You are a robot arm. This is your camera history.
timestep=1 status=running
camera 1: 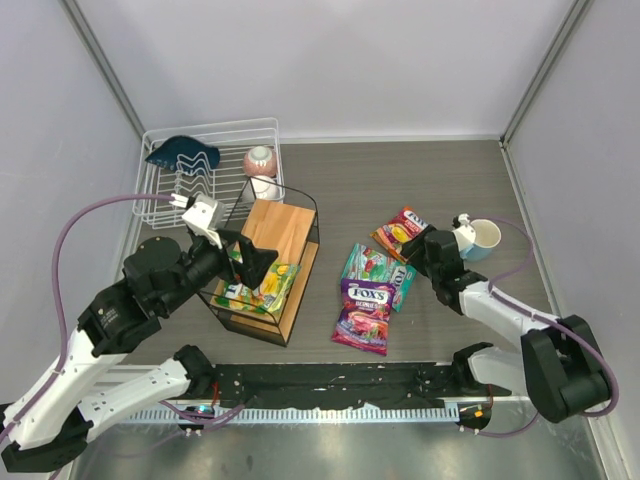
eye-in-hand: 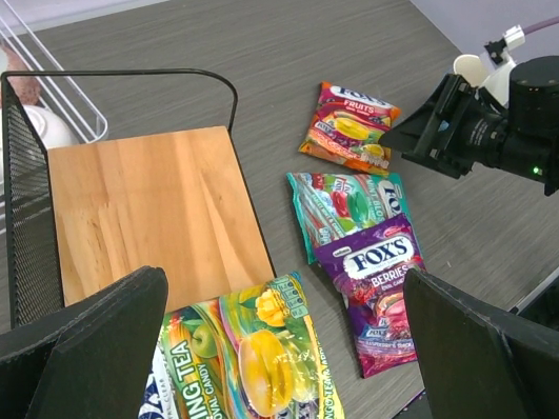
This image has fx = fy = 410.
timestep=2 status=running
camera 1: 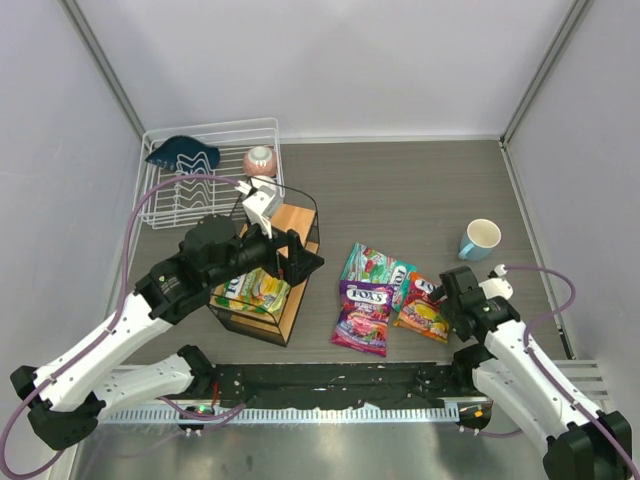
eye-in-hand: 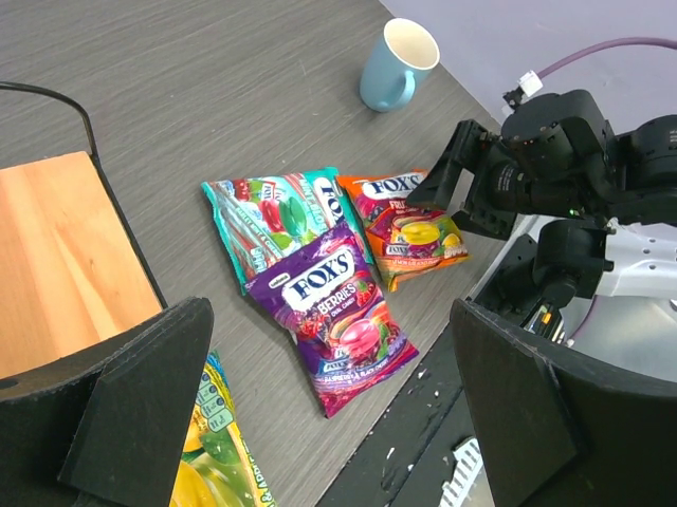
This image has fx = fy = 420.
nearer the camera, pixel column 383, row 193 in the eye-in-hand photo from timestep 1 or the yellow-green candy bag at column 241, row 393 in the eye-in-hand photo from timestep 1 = the yellow-green candy bag at column 241, row 393 in the eye-in-hand photo from timestep 1
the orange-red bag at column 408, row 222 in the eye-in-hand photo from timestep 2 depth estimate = 50.2 cm
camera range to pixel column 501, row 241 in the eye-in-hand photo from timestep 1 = 59.1 cm
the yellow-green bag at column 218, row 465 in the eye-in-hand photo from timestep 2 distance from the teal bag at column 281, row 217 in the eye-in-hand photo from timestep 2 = 29.2 cm
